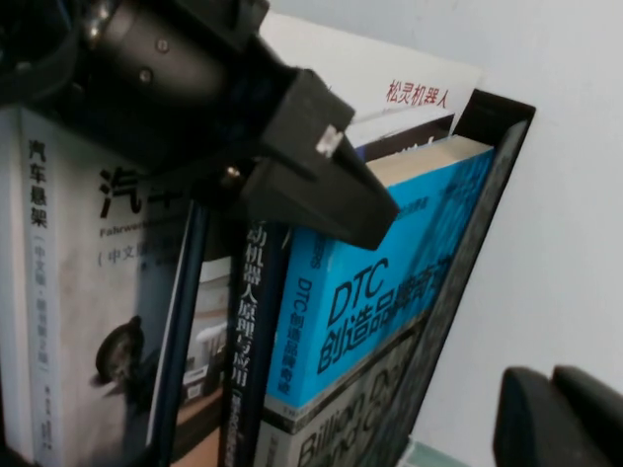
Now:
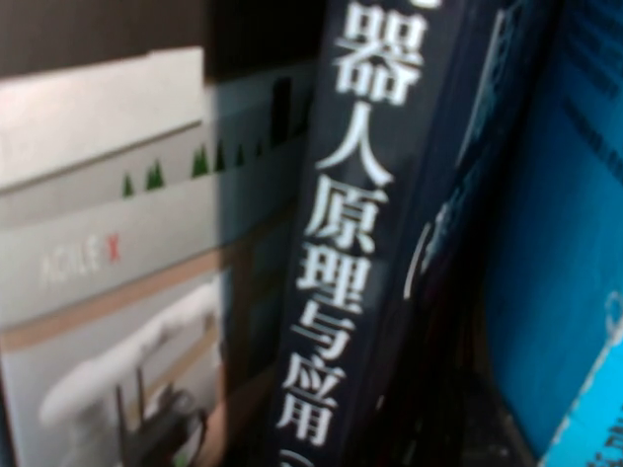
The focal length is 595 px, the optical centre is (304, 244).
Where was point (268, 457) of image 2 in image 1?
on the gripper
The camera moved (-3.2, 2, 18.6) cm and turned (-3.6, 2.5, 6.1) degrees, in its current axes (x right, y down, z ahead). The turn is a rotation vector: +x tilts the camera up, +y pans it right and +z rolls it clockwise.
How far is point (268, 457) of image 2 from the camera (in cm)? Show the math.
In image 1: it moves with the camera, so can't triangulate
Depth by eye ≈ 7.2 cm
